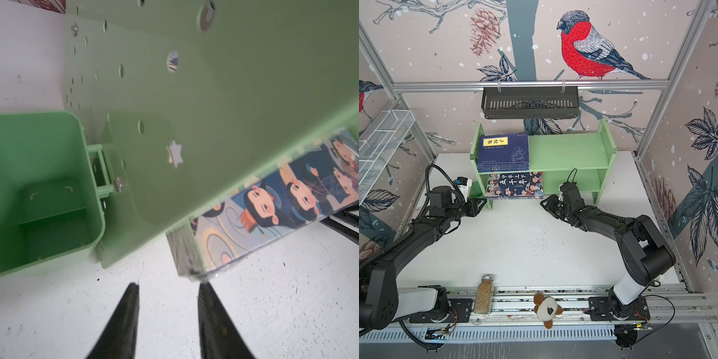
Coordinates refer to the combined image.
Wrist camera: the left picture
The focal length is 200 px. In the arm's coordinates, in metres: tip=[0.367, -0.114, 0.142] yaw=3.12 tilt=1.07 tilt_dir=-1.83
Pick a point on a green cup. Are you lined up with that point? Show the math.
Green cup: pixel (28, 189)
Spot straight below the gripper: (112, 301)
Offset right in the image ≈ -0.096 m
Offset up in the image ≈ 0.088 m
Image right, in the arm's axes = (cos(yaw), sin(yaw)) = (cos(3.12), sin(3.12)) = (-1.000, 0.022)
Image up, in the arm's axes = (-sin(yaw), cos(yaw)) = (-0.022, -1.000)
Move = offset right × image right + offset up × image up = -0.096 × (-1.000, 0.022) + 0.088 × (-0.022, -1.000) = (0.094, -0.090) m
New position = tip + move = (0.367, -0.114) + (0.094, -0.090) = (0.461, -0.204) m
Distance to move = √(0.094² + (-0.090)²) = 0.130 m
Lined up (within 0.02 m)? 0.130 ≥ 0.02, so no
